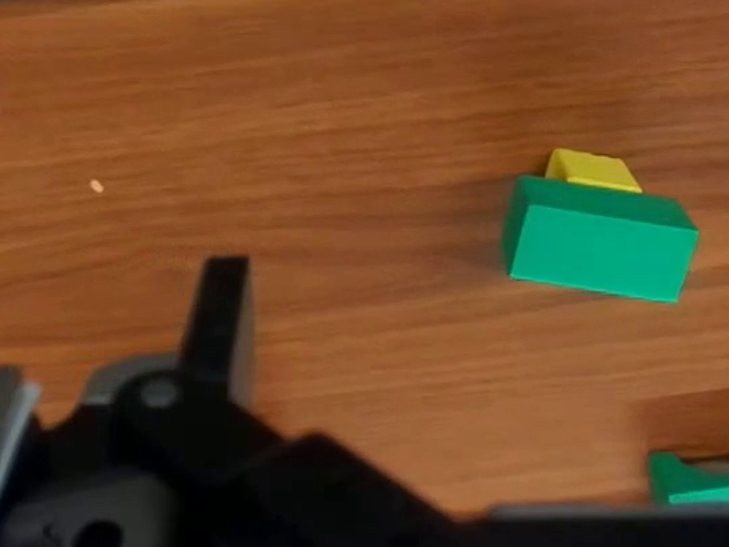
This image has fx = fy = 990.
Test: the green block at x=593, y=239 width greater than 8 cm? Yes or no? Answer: no
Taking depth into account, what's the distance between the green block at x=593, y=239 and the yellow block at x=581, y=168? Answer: approx 4.3 cm
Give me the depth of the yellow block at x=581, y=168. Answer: Around 37.5 cm.
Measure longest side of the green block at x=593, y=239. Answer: I'd guess 6.4 cm.
